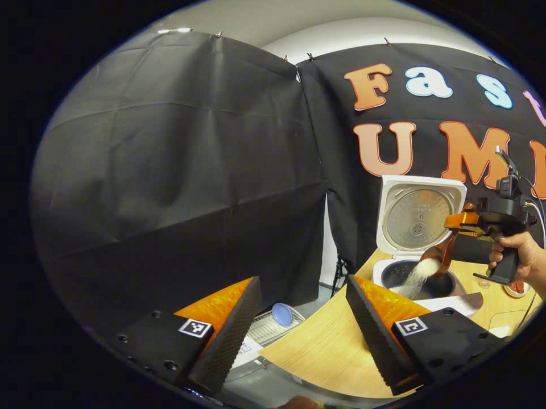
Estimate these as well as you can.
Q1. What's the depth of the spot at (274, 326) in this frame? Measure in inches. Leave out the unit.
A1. 39.1

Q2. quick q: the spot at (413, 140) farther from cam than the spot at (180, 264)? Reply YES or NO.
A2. YES.

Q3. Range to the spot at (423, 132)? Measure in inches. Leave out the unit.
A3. 20.7

